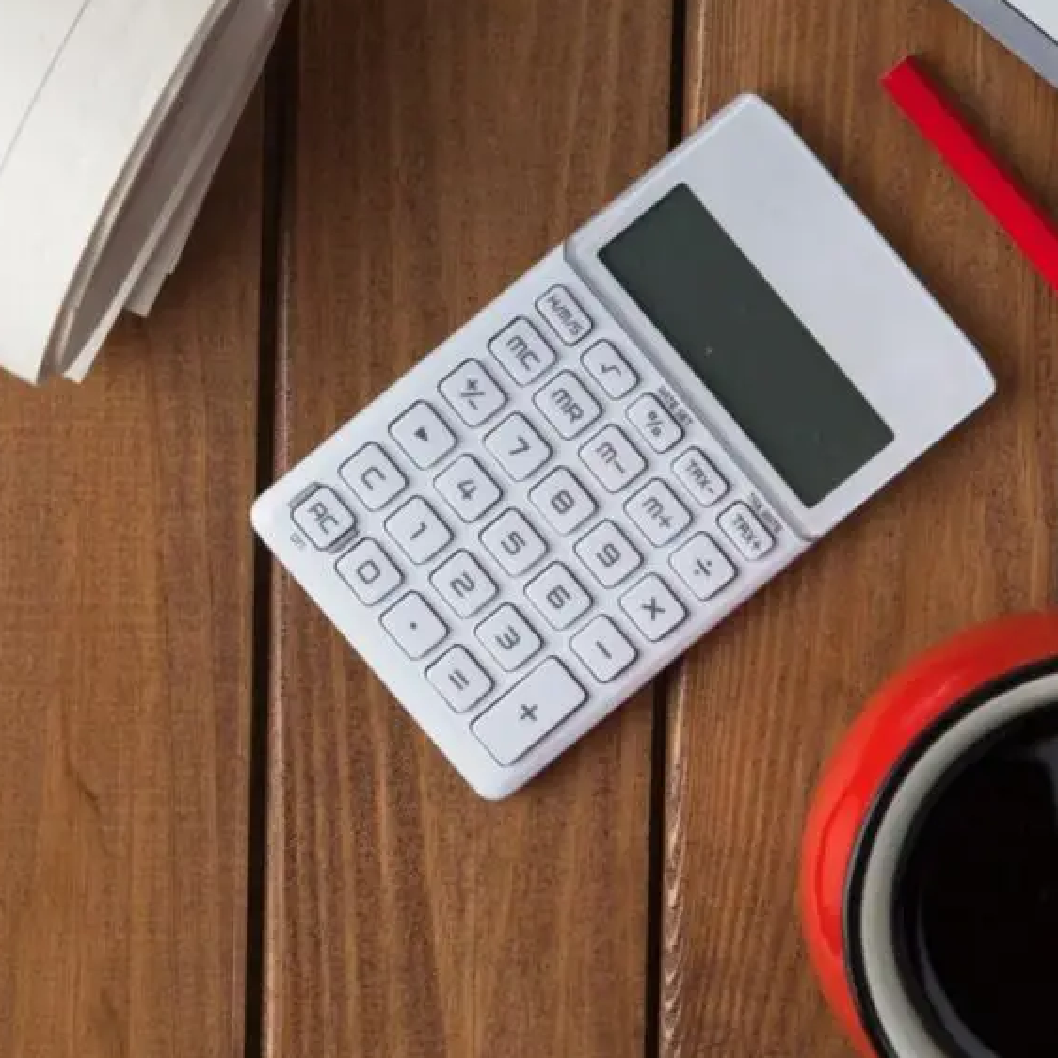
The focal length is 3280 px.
I'm curious how wide the calculator keypad at (529, 528) is.
a: 6.6 centimeters
b: 4.6 centimeters
a

